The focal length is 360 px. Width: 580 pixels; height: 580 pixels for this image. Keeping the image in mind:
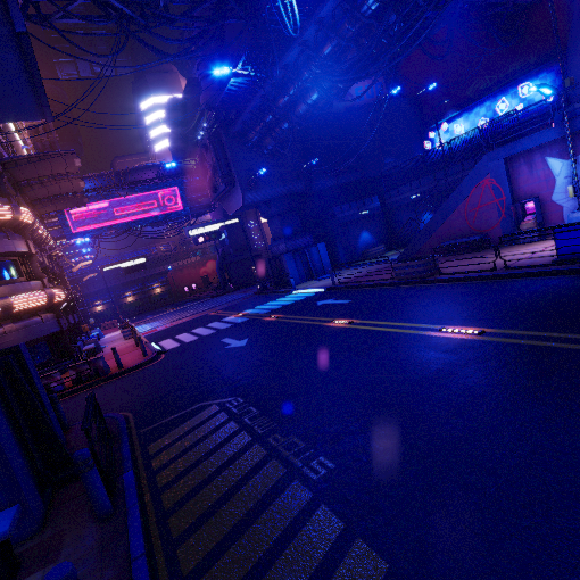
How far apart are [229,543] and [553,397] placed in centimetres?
495

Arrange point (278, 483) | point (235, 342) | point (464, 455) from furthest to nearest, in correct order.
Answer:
point (235, 342) → point (278, 483) → point (464, 455)

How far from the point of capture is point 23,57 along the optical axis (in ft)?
21.1

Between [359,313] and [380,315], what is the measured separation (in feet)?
4.49

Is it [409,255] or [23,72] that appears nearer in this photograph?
[23,72]

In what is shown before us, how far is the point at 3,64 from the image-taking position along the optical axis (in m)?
6.44

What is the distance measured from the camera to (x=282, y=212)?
3039 cm

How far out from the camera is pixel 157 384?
41.2ft

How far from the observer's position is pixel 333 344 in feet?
36.7

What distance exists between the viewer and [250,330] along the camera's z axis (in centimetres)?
1743

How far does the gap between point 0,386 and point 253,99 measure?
70.8 ft

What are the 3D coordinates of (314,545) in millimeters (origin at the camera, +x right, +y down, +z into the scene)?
(267, 2825, 3888)

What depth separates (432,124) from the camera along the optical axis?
35754mm

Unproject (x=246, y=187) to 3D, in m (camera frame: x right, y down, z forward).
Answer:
(-3.34, -7.73, 27.97)

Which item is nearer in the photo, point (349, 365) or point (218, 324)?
point (349, 365)

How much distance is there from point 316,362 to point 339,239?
23094mm

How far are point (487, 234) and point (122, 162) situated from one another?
71909mm

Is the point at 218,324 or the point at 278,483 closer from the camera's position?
the point at 278,483

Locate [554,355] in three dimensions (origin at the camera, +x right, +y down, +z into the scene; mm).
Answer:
(4743, 1188, 6518)

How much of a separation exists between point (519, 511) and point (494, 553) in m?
0.60

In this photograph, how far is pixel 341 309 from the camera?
15882 mm

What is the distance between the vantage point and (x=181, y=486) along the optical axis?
5.81 metres

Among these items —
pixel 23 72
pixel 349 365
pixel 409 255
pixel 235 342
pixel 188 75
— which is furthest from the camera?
pixel 188 75
